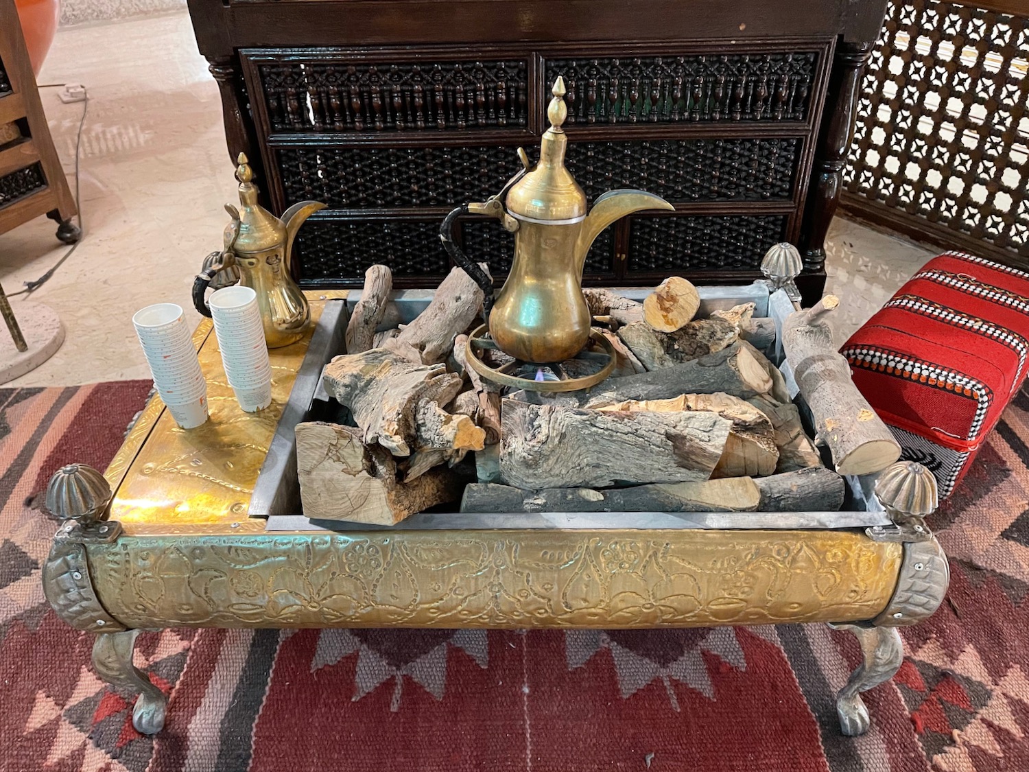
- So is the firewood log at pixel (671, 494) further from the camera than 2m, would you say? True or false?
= false
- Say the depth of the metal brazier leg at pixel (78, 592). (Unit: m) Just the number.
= 1.05
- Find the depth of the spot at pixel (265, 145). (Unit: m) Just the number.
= 1.71
